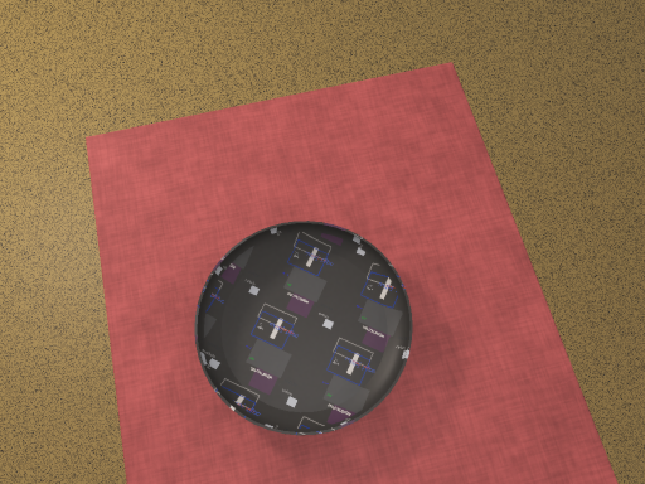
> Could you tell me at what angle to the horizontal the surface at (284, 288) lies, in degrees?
0
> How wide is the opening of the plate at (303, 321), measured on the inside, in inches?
10.7
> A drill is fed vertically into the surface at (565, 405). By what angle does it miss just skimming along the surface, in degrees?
90
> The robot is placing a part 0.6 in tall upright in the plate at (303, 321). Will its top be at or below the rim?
Yes
